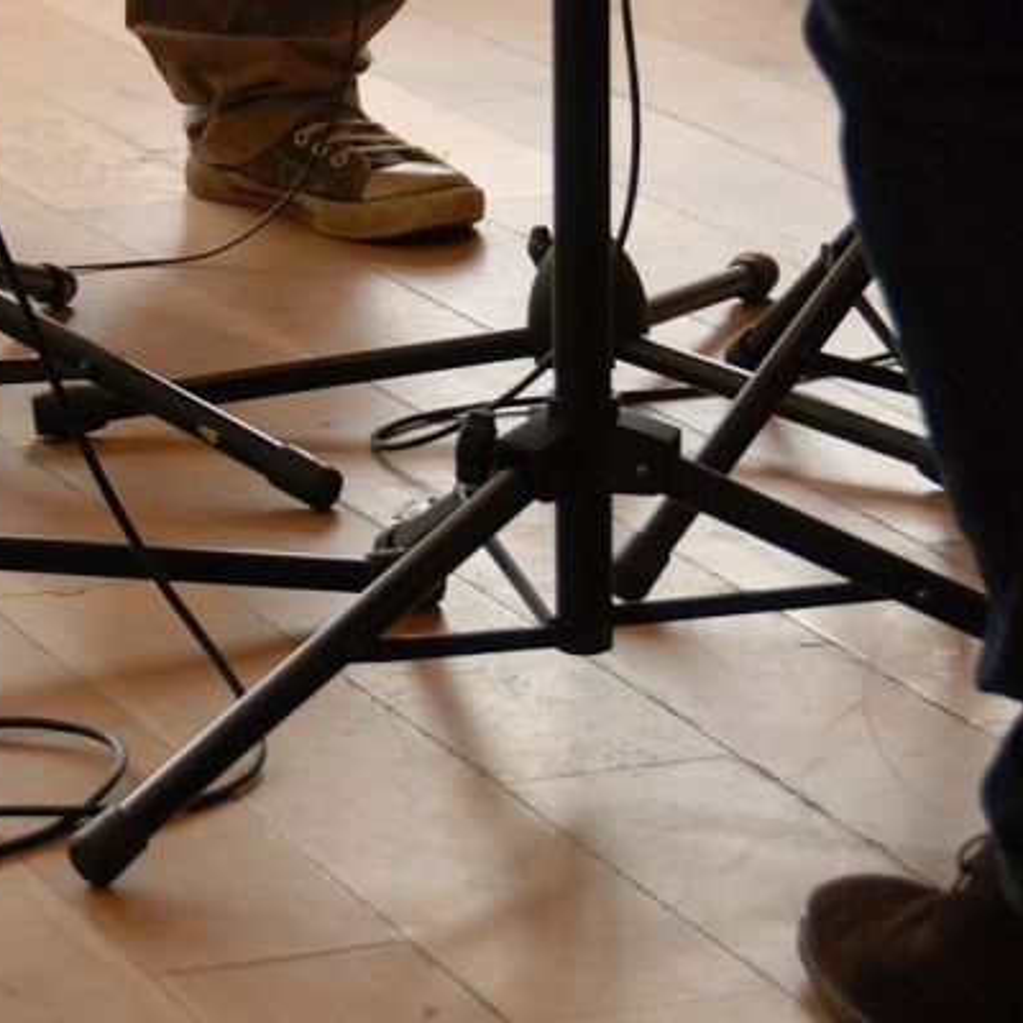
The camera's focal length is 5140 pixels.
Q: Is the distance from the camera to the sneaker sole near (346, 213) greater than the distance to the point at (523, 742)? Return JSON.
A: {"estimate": true}
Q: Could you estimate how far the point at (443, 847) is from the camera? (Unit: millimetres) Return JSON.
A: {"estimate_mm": 2903}
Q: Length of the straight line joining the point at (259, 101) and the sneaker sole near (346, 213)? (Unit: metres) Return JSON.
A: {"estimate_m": 0.201}
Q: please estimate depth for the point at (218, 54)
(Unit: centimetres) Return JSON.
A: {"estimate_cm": 445.0}
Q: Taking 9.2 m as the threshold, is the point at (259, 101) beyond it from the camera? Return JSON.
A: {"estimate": false}
